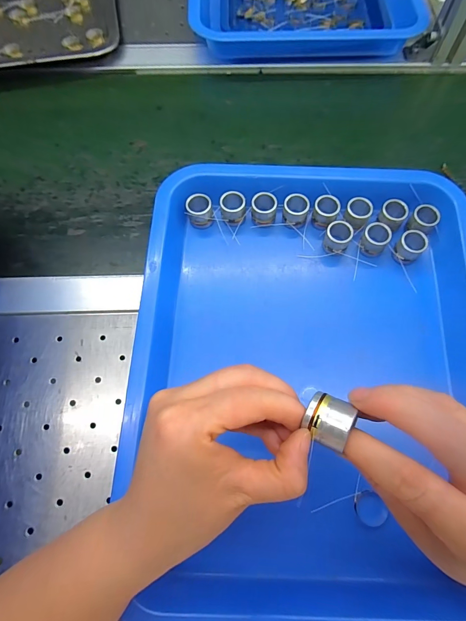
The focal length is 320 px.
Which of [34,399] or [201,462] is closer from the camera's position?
[201,462]

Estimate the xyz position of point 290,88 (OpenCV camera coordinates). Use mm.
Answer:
(76, -282, 440)

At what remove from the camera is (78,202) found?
0.378 meters

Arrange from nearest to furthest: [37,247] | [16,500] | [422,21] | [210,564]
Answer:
[210,564], [16,500], [37,247], [422,21]

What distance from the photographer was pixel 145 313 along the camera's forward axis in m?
0.278

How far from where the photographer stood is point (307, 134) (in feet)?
1.326

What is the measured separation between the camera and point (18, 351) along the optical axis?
0.306 meters

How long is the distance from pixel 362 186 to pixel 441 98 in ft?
0.833

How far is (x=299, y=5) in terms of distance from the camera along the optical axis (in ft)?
1.581

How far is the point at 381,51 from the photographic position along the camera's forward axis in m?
0.442

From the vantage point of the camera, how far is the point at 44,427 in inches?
11.00

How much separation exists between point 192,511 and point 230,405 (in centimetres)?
4.8

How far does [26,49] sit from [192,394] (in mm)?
542

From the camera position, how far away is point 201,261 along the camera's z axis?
0.330 meters

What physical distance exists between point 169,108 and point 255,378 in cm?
39.5

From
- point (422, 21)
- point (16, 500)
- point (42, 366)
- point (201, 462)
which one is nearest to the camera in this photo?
point (201, 462)

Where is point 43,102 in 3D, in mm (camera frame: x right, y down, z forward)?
(-230, -252, 441)

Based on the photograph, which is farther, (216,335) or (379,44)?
(379,44)

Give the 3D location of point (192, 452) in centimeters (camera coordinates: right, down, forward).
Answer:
(-1.7, 6.1, 13.3)

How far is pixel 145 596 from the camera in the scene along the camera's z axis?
20.8 centimetres

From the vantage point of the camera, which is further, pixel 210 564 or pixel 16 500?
pixel 16 500

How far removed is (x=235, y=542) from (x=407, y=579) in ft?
0.434

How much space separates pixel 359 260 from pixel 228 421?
9.43 inches
